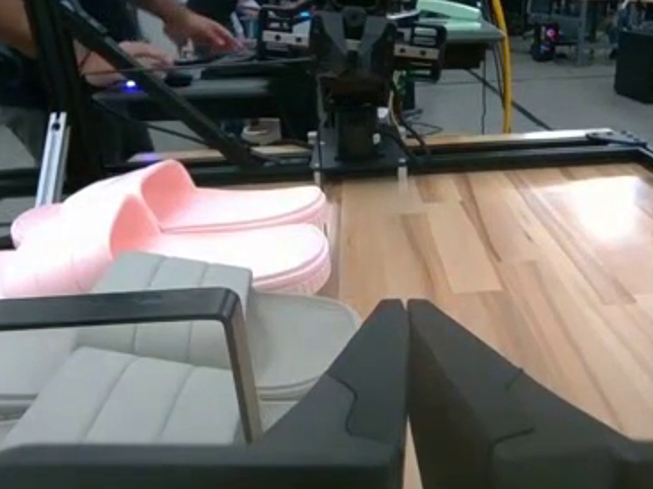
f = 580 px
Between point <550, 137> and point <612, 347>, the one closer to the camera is point <612, 347>.
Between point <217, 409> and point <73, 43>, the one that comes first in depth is point <217, 409>.
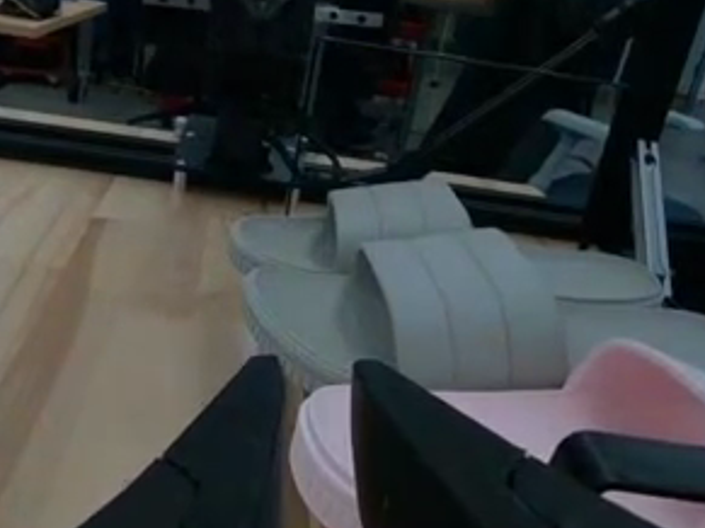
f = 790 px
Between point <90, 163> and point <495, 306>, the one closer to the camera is point <495, 306>.
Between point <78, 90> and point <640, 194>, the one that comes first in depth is point <640, 194>.
